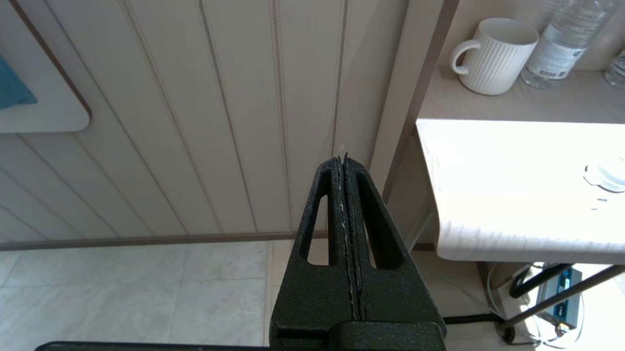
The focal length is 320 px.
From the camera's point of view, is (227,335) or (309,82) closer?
(309,82)

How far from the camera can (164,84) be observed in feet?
2.234

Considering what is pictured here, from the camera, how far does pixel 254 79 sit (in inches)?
26.60

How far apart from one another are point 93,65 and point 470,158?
727 millimetres

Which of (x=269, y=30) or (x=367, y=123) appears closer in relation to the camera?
(x=269, y=30)

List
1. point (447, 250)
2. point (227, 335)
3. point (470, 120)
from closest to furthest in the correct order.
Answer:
point (447, 250)
point (470, 120)
point (227, 335)

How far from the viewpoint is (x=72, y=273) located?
1154 mm

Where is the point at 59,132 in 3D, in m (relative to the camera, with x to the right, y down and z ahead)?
(-0.637, -0.120, 0.789)

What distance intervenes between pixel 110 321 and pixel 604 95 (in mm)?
1419

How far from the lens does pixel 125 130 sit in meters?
0.788

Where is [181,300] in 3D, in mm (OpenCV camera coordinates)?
(-453, 415, 1090)

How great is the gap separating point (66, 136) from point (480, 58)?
95.4 cm

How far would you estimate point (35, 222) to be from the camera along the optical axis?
1150mm

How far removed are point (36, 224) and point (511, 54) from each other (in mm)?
1525

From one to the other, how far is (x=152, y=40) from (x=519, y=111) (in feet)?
2.180

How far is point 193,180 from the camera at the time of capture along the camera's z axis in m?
0.964

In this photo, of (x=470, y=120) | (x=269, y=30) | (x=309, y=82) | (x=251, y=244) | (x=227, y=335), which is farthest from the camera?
(x=251, y=244)

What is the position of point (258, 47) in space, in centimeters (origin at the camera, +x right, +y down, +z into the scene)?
(-10.8, -25.9, 61.8)

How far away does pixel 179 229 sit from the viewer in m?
1.213

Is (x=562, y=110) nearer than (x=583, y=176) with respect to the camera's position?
No

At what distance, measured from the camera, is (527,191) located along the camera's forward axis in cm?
41.3

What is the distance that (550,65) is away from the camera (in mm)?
543

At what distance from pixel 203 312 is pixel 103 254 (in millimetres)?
474
